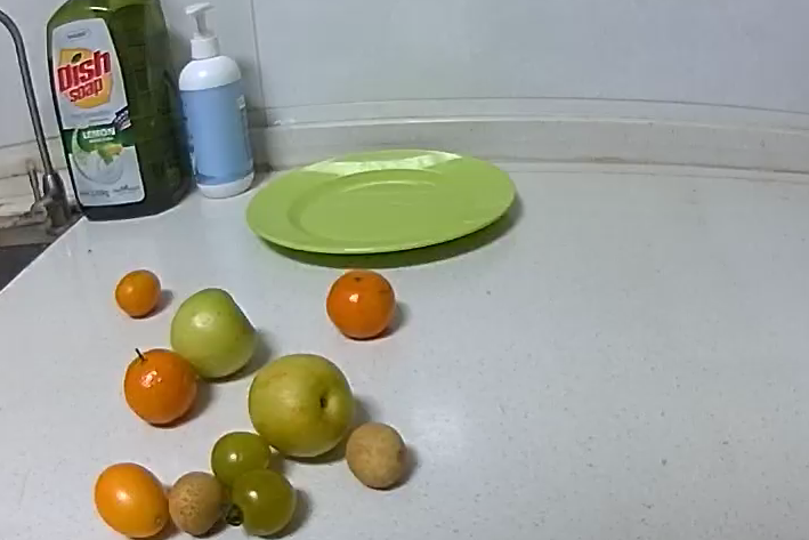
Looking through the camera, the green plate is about 0.608 m away.
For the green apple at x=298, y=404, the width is 0.049 m.
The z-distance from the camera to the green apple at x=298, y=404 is 0.312 m.
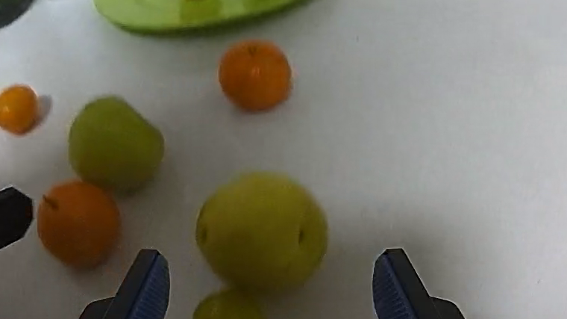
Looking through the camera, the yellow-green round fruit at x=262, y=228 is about 0.166 m away.
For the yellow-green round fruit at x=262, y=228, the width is 0.047 m.
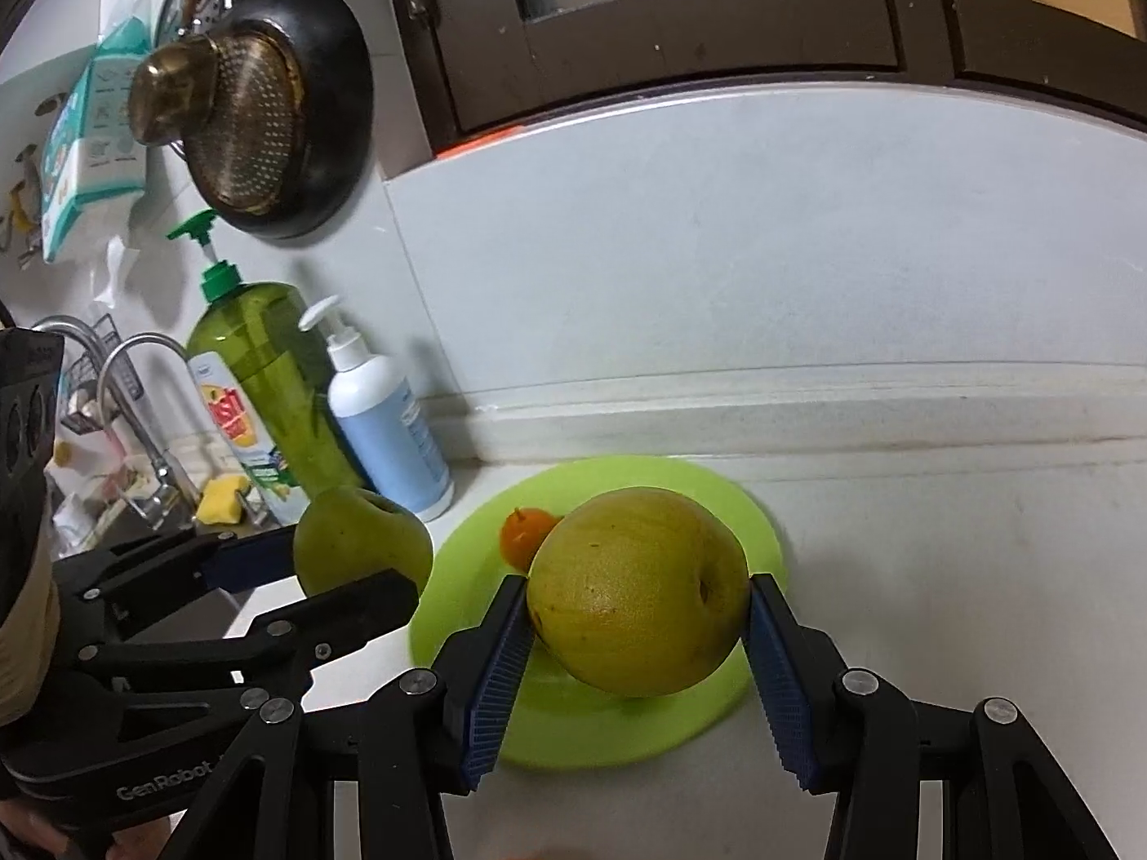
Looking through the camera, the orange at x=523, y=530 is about 0.296 m away.
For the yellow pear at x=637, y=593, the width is 0.047 m.
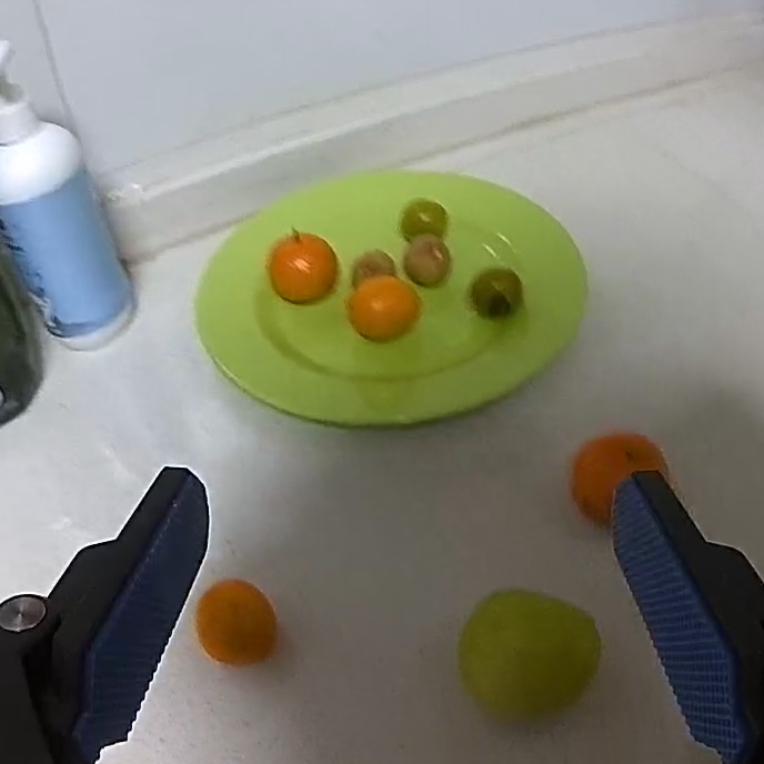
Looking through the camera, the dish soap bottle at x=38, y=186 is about 0.311 m away.
